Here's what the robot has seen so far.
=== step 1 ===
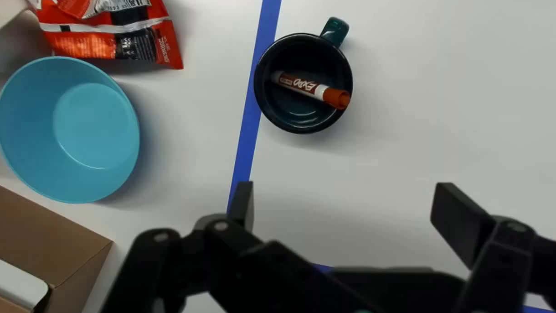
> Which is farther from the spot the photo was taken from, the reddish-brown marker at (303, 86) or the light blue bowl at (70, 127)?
The light blue bowl.
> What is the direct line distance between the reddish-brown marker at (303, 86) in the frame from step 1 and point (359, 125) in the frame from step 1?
About 11.5 cm.
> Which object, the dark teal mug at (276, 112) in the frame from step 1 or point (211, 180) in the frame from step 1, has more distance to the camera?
Point (211, 180) in the frame from step 1.
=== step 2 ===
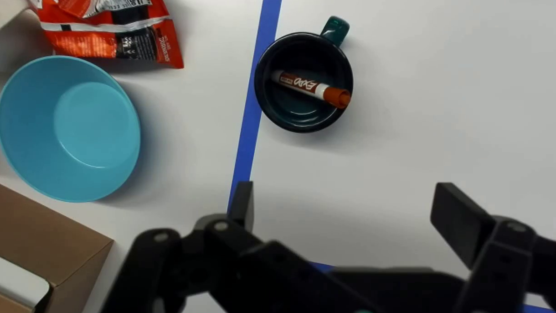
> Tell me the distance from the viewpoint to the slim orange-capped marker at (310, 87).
About 35.9 cm.
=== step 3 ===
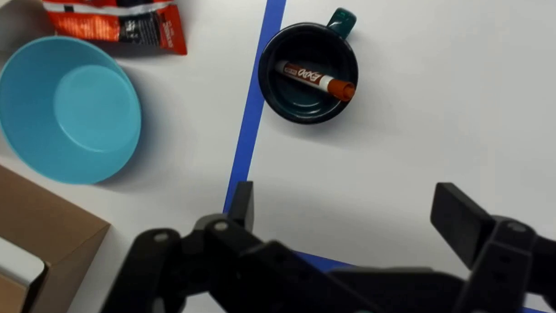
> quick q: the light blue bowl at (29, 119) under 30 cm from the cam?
No.
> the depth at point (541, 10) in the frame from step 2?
About 40.1 cm.
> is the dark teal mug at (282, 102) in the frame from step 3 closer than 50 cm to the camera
Yes.
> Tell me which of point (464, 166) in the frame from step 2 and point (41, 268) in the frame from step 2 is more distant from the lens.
Point (464, 166) in the frame from step 2.
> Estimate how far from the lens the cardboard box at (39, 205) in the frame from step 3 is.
About 45.0 cm.
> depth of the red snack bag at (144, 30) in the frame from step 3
About 39.4 cm.
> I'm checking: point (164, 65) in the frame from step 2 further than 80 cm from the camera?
No.
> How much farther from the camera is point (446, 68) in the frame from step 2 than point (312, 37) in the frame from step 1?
8.5 cm.
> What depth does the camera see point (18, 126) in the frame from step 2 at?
About 42.6 cm.
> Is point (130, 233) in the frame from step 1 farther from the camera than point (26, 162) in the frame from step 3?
Yes.
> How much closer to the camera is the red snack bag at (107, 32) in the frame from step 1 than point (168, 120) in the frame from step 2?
6.1 cm.
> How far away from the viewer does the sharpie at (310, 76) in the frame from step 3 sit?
About 36.0 cm.
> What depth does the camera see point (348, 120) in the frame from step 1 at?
About 44.1 cm.
